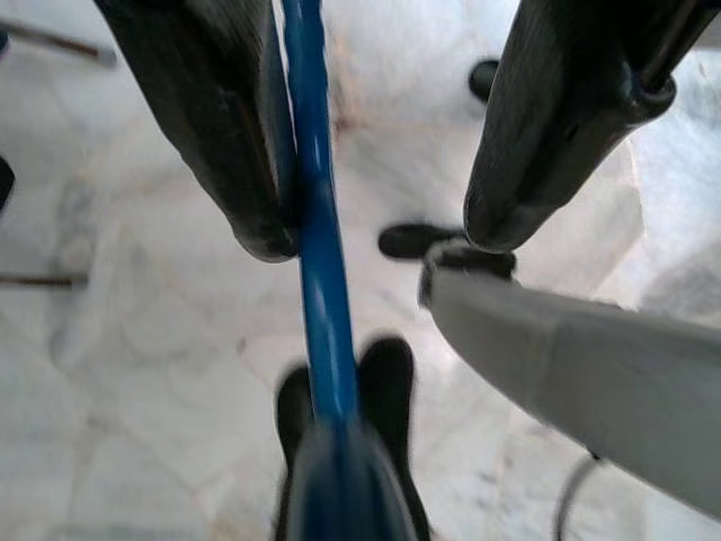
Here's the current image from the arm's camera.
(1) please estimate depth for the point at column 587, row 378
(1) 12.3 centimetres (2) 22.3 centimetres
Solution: 2
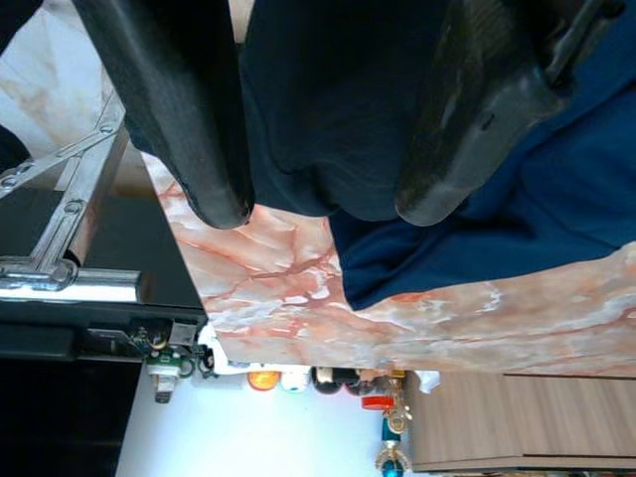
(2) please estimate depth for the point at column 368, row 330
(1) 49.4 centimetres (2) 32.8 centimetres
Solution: 1
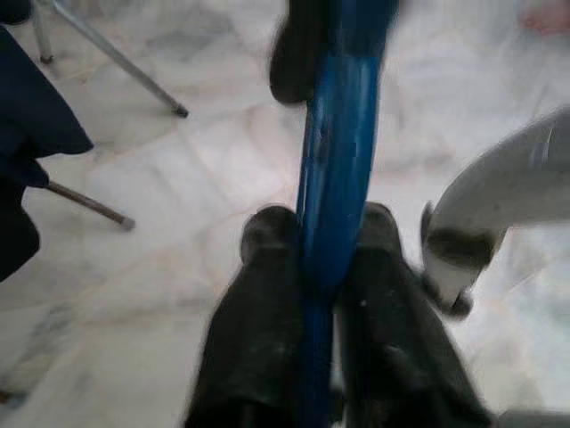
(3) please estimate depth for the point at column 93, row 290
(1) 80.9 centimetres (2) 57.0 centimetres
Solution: 1
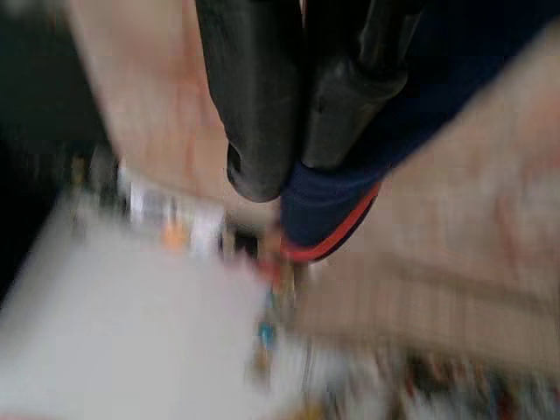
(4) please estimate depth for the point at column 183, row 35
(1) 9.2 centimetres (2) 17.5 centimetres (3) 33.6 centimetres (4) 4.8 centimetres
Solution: 3
